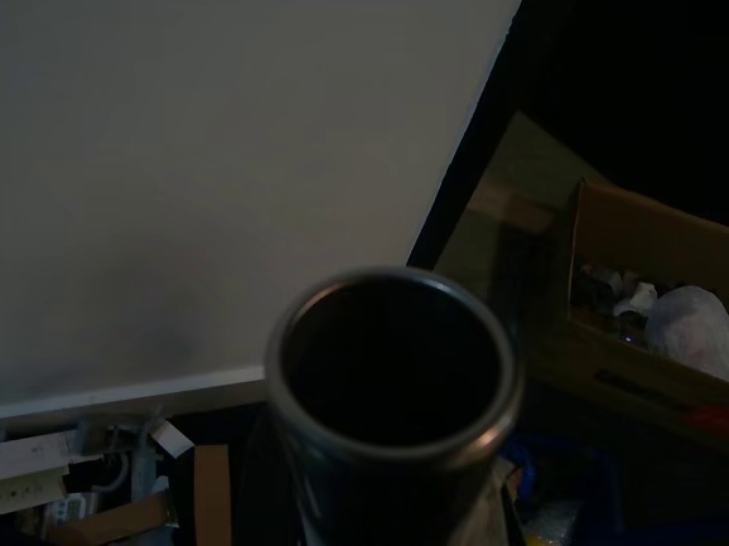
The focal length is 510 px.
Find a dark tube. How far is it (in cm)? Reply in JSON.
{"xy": [391, 404], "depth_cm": 11.3}
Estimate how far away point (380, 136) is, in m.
0.354
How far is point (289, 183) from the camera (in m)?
0.372
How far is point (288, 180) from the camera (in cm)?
37.1
